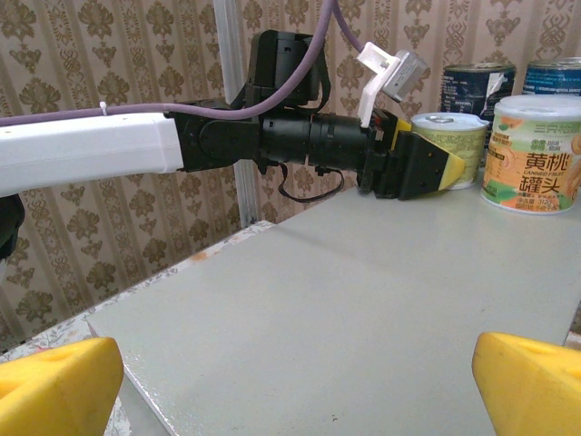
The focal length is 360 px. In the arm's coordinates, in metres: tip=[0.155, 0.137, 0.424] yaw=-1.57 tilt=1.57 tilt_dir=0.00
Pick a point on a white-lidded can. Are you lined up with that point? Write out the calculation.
White-lidded can: pixel (457, 132)
Where the gripper would land if it went straight down: below the image
Offset right in the image ≈ 0.154 m
Offset up in the image ≈ 0.263 m
Image right, in the arm's axes = (cos(yaw), sin(yaw)) = (cos(-1.57), sin(-1.57)) = (0.001, -1.000)
Image up, in the arm's axes = (-sin(yaw), cos(yaw)) = (1.000, 0.001)
Move = offset right × image right + offset up × image up = 0.154 × (0.001, -1.000) + 0.263 × (1.000, 0.001) = (0.263, -0.154) m
Goal = tip + move = (0.155, 0.137) + (0.263, -0.154) = (0.418, -0.017) m
Length of the move = √(0.263² + (-0.154)²) = 0.305 m
Lined up (within 0.02 m)? 0.305 ≥ 0.02, so no
